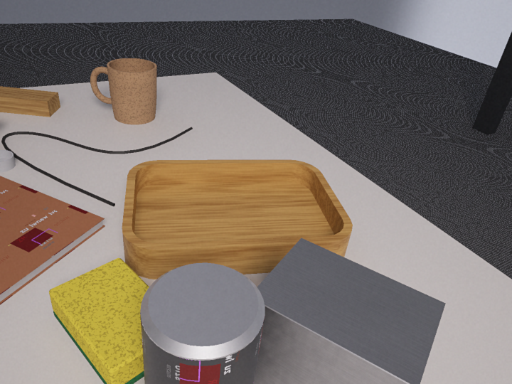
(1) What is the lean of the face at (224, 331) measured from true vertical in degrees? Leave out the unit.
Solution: 90
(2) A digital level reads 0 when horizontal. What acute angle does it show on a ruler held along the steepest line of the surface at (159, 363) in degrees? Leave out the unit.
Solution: 90
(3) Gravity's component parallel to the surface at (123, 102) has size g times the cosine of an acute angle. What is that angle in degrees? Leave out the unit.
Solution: 3
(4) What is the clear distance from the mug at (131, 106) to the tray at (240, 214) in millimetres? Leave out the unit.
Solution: 181
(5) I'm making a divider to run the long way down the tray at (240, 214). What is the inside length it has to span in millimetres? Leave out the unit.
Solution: 215
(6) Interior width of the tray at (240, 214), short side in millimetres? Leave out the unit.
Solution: 148
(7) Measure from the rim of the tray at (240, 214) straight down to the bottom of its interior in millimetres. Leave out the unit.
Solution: 28
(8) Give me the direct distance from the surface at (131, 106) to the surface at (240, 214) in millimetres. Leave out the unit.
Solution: 289
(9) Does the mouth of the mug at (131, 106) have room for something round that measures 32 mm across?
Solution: Yes
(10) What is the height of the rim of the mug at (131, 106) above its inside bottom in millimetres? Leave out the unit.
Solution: 82
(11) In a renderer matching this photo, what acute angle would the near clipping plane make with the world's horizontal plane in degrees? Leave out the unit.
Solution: 57
